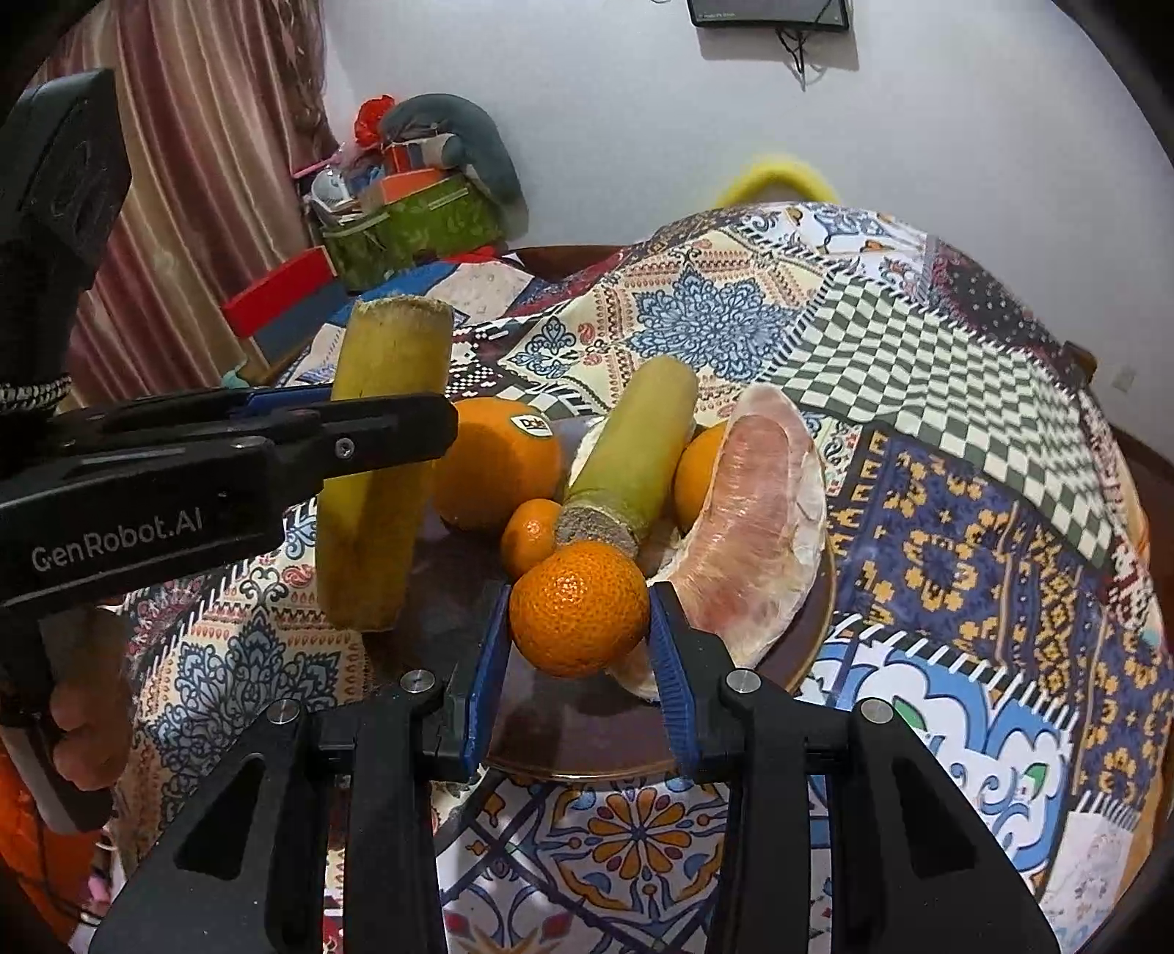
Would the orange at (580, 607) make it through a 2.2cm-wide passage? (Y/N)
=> N
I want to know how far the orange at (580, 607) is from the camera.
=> about 10.1cm
